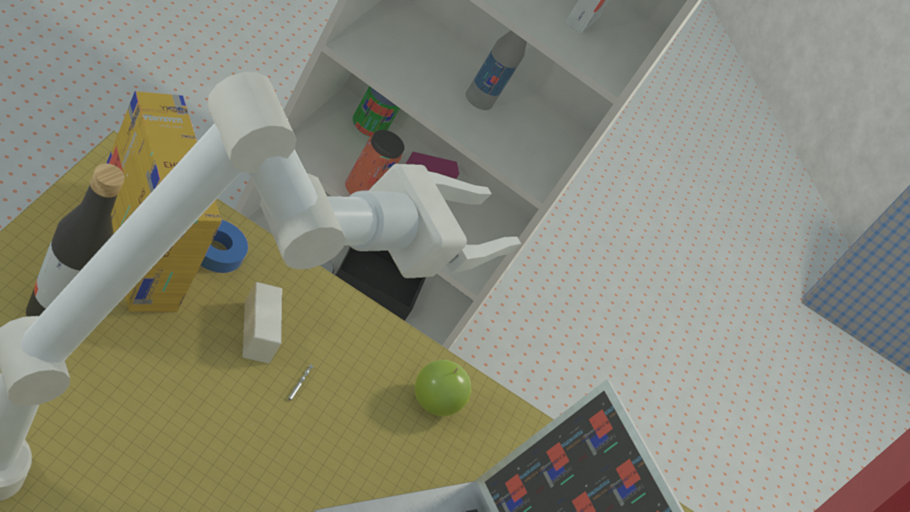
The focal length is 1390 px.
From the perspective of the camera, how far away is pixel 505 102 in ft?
9.16

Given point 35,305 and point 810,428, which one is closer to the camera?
point 35,305

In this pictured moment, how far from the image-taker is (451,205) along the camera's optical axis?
2.96 meters

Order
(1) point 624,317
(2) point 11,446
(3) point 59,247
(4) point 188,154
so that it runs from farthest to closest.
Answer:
1. (1) point 624,317
2. (3) point 59,247
3. (2) point 11,446
4. (4) point 188,154

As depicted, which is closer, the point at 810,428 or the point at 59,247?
the point at 59,247

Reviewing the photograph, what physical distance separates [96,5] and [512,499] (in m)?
2.16

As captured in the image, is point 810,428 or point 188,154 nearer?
point 188,154

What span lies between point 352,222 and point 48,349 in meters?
0.29

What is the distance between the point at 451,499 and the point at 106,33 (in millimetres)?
2048

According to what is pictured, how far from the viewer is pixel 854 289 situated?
3742 millimetres

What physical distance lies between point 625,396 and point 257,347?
1786 millimetres

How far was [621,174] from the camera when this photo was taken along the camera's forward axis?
151.65 inches

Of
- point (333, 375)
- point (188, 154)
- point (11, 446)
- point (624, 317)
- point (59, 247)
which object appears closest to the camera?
point (188, 154)

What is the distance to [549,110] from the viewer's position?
9.328 feet

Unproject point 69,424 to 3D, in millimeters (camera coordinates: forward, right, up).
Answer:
(1455, -403, -176)

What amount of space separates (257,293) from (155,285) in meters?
0.13

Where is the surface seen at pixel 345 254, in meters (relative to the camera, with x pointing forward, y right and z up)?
(3.135, -0.245, 0.004)

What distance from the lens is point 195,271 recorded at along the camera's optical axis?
5.147 feet

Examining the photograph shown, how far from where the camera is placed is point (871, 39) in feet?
13.49

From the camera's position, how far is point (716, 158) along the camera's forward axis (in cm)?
412.3

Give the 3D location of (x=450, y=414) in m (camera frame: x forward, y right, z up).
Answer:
(1.672, -0.006, -0.191)

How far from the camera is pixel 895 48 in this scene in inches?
158.72

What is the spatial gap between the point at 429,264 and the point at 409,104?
55.79 inches
